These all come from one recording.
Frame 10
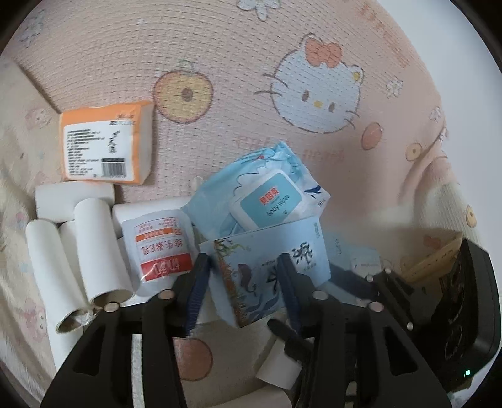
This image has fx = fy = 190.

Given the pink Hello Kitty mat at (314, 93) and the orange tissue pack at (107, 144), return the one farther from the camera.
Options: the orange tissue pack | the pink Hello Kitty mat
the pink Hello Kitty mat
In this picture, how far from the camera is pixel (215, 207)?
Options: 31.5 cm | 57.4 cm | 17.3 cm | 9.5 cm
17.3 cm
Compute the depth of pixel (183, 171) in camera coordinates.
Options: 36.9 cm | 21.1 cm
21.1 cm
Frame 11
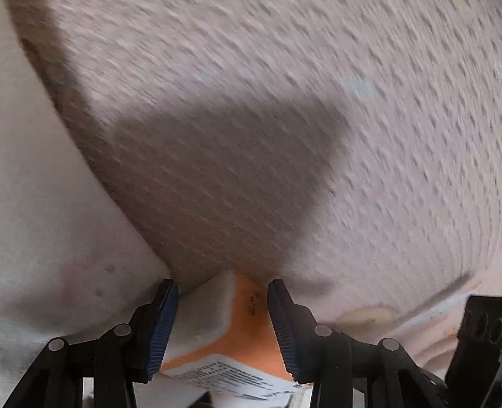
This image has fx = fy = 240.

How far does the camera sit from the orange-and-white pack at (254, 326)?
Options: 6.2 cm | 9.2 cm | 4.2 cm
9.2 cm
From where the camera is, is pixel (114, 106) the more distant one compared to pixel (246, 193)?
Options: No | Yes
No
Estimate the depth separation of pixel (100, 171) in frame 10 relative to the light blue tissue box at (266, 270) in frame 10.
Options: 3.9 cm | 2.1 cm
2.1 cm
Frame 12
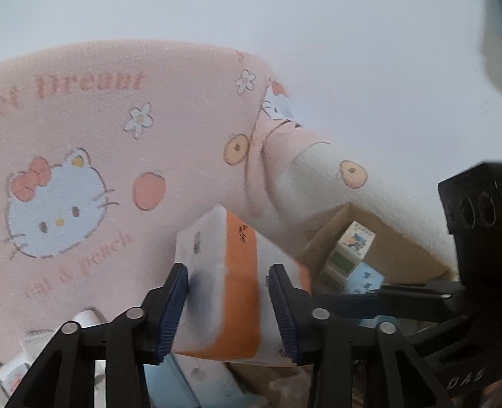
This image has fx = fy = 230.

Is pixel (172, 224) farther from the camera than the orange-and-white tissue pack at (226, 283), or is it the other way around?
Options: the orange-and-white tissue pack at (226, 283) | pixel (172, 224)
pixel (172, 224)
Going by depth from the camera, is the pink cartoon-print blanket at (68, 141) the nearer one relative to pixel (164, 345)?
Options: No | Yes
No
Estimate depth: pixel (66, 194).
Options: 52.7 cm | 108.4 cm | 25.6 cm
25.6 cm
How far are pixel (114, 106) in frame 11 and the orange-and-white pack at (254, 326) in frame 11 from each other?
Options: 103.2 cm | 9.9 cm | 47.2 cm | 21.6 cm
9.9 cm
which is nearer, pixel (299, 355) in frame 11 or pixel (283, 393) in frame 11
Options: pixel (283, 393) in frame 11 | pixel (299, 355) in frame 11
pixel (299, 355) in frame 11
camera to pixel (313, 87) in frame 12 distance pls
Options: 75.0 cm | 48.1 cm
48.1 cm
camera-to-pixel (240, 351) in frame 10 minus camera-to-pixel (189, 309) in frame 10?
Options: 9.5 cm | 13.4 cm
9.5 cm
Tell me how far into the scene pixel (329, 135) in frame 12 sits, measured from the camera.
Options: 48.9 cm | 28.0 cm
48.9 cm
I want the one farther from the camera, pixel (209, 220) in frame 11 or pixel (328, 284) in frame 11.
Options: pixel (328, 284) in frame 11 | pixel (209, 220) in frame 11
pixel (328, 284) in frame 11
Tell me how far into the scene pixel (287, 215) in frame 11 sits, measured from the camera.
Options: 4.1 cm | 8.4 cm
8.4 cm
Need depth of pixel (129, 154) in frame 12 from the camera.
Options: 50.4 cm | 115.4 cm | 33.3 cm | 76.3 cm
33.3 cm
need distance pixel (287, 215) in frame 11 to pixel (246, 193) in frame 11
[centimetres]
1.7 cm.
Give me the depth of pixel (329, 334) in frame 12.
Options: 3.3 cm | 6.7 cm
6.7 cm
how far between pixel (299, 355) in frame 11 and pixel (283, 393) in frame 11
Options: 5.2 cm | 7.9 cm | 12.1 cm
7.9 cm
